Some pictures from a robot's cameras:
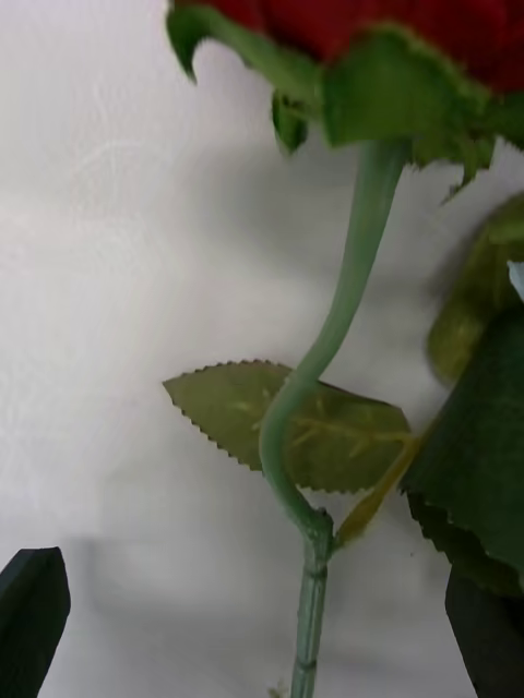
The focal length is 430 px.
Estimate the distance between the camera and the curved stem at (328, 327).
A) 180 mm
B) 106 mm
B
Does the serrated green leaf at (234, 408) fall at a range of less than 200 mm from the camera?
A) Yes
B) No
A
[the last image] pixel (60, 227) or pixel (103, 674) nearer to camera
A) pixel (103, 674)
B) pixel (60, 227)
B
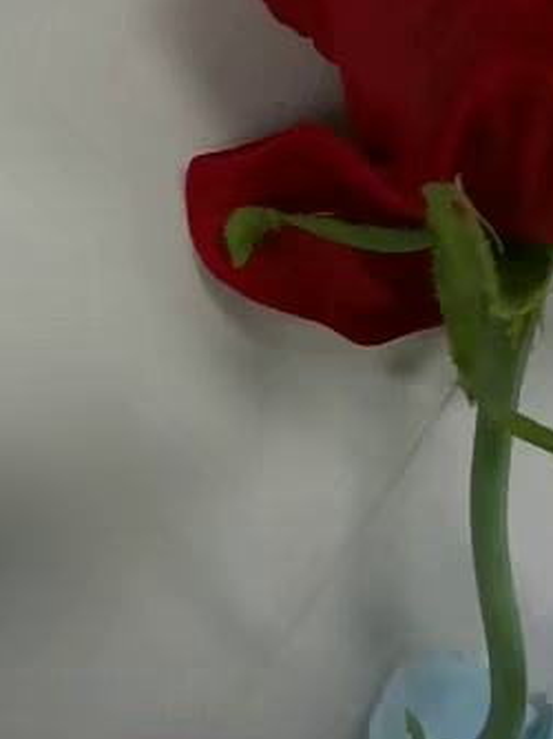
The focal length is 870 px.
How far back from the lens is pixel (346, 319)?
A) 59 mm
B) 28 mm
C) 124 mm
C
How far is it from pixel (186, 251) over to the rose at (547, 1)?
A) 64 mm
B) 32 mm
A
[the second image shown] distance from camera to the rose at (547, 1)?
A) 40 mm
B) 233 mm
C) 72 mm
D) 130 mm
C
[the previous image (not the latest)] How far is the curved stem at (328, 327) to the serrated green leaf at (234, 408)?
31 mm
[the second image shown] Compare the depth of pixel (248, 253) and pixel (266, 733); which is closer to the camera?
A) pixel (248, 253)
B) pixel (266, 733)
A
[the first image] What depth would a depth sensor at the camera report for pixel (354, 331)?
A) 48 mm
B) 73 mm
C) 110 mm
C
